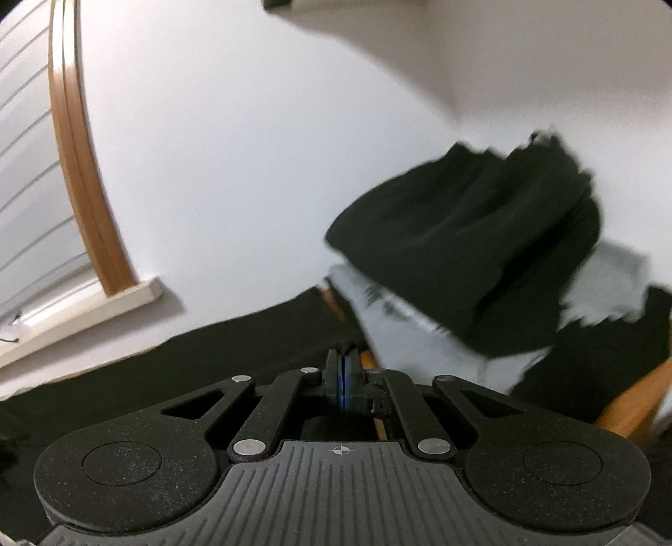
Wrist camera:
Q1. Which has more distance from the camera: the black garment at pixel x=209, y=357 or the surface at x=466, y=389?
A) the surface at x=466, y=389 B) the black garment at pixel x=209, y=357
A1. B

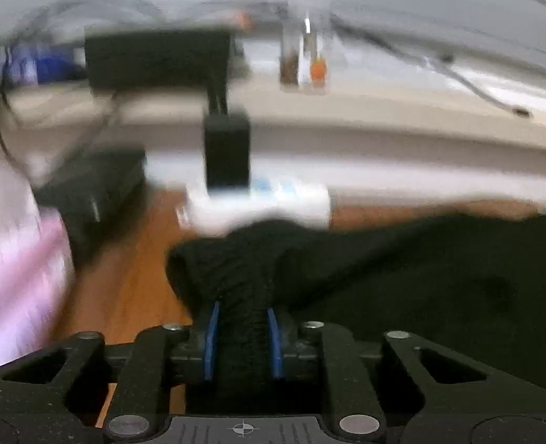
Q2. Which has more distance from the camera: the flat black box at pixel x=99, y=195 or the pale ledge at pixel x=446, y=126?
A) the pale ledge B) the flat black box
A2. A

